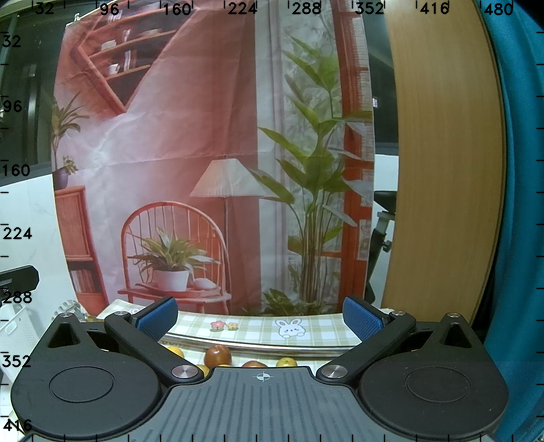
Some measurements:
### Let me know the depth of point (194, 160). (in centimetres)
80.2

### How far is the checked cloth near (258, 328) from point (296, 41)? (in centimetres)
93.5

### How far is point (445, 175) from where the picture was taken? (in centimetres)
52.1

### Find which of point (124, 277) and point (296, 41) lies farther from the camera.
point (124, 277)

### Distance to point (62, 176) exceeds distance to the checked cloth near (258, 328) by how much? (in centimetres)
10.4

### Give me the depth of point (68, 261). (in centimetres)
90.2

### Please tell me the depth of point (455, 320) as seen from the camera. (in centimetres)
7.2

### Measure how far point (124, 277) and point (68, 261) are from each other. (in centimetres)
32.3

